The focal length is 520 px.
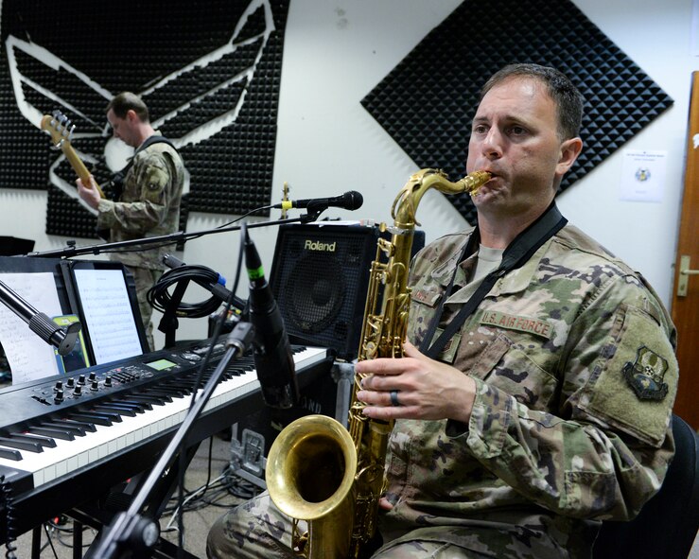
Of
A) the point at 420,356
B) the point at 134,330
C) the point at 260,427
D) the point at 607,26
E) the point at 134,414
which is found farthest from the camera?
the point at 607,26

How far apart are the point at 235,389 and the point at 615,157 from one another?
2872 mm

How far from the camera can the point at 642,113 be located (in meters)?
3.19

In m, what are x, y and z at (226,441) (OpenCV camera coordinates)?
(-0.81, 1.07, 3.42)

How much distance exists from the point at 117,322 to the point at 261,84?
2729 millimetres

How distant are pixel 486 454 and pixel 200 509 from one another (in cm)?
204

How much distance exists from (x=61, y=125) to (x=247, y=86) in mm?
1379

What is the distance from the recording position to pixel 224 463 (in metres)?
3.09

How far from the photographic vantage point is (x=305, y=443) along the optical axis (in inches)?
49.9

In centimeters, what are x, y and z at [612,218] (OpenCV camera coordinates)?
(169, -39, 332)

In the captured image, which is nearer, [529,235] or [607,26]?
[529,235]

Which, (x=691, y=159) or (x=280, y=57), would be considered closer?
(x=691, y=159)

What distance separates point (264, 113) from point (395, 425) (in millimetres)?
3271

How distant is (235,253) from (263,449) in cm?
194

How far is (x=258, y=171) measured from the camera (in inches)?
161

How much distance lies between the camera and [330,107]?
3.91 metres

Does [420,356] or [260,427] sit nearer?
[420,356]

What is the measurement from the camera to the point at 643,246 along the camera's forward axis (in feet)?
10.7

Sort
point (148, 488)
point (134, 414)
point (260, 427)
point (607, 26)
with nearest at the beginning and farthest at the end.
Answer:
point (148, 488), point (134, 414), point (260, 427), point (607, 26)

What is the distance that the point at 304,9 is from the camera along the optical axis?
3896 millimetres

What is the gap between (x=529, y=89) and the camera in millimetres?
1422

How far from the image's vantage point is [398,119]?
12.2ft

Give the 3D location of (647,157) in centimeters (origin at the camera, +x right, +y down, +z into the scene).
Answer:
(186, -76, 323)
